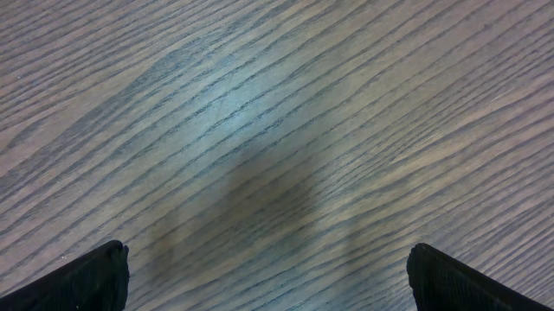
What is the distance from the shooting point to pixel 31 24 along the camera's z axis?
0.154 meters

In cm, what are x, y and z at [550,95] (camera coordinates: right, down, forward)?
(17.8, -3.8, 18.0)

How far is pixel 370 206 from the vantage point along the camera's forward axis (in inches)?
6.65

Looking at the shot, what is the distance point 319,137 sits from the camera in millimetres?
167

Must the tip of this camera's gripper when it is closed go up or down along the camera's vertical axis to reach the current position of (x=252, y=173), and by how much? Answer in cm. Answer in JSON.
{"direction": "up", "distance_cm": 2.4}

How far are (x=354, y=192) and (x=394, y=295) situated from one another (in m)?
0.068

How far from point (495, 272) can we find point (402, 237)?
6.6cm

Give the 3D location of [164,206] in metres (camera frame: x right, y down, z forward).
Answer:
(-0.063, 0.030, 0.159)

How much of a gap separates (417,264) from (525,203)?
0.470 ft

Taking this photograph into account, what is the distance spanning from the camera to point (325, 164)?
0.167 metres

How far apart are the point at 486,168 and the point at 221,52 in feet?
0.587

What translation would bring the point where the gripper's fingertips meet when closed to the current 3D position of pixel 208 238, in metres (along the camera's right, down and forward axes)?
(-0.038, 0.014, 0.066)

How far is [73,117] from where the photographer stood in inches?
6.11

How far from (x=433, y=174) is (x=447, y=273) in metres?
0.113

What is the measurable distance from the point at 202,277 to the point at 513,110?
0.219m

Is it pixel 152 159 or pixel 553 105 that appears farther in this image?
pixel 553 105

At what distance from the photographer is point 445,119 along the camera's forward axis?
0.174 metres

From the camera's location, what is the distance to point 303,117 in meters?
0.166

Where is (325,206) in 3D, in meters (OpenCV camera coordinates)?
(0.030, 0.031, 0.167)

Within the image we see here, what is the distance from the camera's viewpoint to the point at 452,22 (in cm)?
17.5

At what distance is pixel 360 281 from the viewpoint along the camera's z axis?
168 millimetres

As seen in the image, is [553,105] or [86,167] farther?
[553,105]

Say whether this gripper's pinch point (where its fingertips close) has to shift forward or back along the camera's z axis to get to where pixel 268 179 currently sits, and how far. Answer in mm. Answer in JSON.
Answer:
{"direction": "forward", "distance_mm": 69}

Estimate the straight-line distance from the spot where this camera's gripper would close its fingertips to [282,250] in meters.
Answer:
0.073
